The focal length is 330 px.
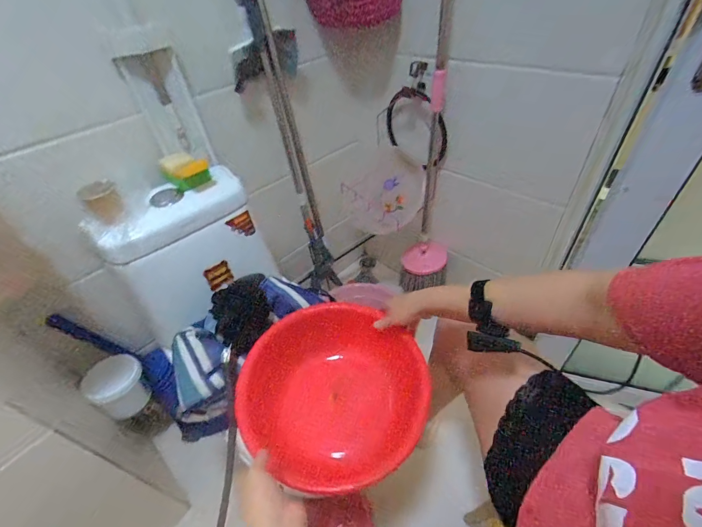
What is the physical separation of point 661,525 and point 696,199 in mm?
362

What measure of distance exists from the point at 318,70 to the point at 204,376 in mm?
937

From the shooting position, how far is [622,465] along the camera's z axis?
10.95 inches

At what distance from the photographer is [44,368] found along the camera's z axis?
0.760 m

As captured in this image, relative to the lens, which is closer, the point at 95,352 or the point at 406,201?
the point at 95,352

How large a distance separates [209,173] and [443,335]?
63.2 cm

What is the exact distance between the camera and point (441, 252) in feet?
3.969

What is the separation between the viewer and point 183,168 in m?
0.751

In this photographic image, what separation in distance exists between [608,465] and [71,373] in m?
1.035

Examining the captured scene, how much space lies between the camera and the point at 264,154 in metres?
1.086

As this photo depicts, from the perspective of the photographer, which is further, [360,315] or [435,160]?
[435,160]

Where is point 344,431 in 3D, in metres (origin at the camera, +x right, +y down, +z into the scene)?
(-0.011, 0.316, 0.626)

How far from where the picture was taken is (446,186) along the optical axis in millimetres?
1087

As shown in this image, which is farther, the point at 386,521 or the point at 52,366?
the point at 386,521

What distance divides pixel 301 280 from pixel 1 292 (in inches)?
31.58

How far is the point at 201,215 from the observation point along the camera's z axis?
75.4cm

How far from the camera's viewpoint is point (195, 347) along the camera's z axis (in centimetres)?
63.2

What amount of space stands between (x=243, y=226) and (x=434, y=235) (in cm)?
72.0

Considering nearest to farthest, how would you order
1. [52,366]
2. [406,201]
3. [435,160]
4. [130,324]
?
[52,366] < [130,324] < [435,160] < [406,201]

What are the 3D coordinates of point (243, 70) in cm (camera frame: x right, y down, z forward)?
(-27.2, -49.1, 84.2)

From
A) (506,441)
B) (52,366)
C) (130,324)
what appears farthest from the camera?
(130,324)

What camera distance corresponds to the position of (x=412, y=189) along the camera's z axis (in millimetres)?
1155

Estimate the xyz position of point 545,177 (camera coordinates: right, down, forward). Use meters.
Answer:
(0.559, -0.247, 0.954)
